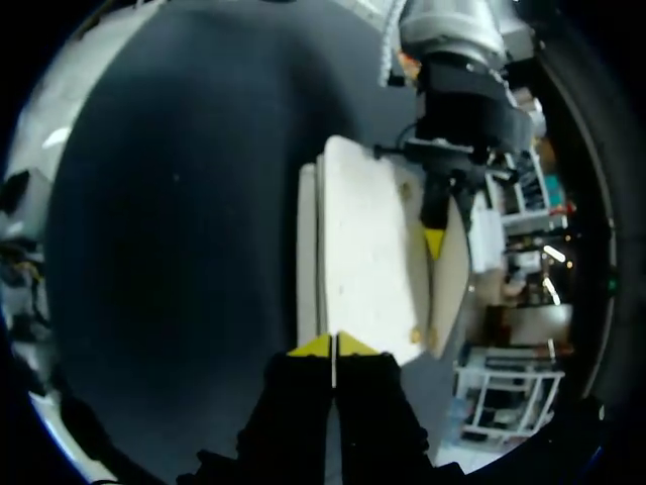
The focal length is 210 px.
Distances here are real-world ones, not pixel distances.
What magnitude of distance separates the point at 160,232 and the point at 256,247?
0.082 meters

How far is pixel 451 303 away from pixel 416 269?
0.052 metres

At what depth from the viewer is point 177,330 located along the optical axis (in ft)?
0.392

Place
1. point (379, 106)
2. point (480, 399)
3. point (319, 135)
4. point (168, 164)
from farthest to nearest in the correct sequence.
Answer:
point (480, 399) → point (379, 106) → point (319, 135) → point (168, 164)

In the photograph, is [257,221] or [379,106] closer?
[257,221]

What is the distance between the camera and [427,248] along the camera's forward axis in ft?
0.736

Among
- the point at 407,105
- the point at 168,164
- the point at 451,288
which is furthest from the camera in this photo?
the point at 407,105

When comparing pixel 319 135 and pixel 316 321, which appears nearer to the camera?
pixel 316 321

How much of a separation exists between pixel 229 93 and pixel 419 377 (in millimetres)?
508

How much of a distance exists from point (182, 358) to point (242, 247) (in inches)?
4.08

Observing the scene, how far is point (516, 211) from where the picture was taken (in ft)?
6.449

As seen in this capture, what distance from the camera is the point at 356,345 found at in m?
0.098

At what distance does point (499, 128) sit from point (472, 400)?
4276 mm

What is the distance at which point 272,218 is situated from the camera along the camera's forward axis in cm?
18.3

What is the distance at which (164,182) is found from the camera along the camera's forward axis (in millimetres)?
121

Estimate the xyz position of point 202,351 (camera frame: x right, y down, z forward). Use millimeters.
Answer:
(-100, 76, 129)

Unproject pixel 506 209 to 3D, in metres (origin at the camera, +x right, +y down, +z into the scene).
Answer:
(2.254, -0.554, 2.103)

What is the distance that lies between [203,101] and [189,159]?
0.224 ft

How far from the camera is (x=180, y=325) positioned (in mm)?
122

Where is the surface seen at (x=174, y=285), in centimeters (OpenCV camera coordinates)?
(-11.6, 2.4, 12.4)

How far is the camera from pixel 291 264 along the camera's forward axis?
0.627ft

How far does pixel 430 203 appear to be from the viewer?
0.180 m

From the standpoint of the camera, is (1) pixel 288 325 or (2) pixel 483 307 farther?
(2) pixel 483 307
